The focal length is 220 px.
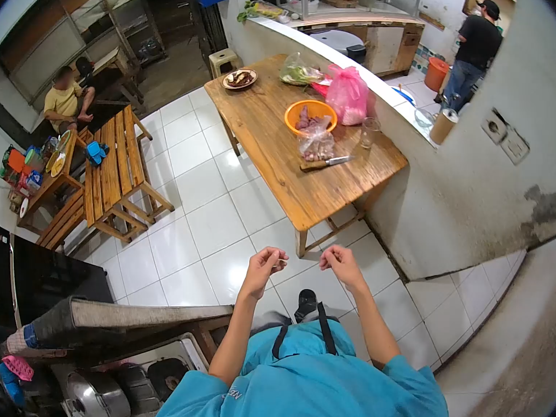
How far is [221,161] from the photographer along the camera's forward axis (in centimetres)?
178.7

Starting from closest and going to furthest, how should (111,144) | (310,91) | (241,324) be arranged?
(241,324)
(310,91)
(111,144)

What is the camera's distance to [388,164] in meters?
0.822

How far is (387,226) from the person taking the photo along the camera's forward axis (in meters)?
1.286

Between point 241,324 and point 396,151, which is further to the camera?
point 396,151

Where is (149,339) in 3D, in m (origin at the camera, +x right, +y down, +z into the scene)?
(-0.534, 0.546, 0.694)

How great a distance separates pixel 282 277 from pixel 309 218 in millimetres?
773

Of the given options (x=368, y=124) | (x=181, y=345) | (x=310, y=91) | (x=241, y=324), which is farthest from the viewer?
(x=310, y=91)

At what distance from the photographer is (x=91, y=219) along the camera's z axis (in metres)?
1.099

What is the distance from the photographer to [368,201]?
4.274 feet

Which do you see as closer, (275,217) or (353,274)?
(353,274)

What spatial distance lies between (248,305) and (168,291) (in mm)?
1230

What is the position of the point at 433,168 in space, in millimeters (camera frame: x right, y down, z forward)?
(632, -162, 733)

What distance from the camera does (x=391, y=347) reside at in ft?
1.170

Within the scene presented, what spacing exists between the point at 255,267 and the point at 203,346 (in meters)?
0.595

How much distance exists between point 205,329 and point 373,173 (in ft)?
3.223

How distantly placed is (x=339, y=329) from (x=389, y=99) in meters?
0.888

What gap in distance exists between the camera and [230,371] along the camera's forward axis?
0.382 metres

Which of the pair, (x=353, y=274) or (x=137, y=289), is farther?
(x=137, y=289)

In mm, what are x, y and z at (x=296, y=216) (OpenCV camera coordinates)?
(66, 27, 790)

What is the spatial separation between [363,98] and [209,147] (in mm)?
1419

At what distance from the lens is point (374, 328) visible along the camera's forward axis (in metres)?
0.399

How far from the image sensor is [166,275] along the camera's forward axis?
55.82 inches
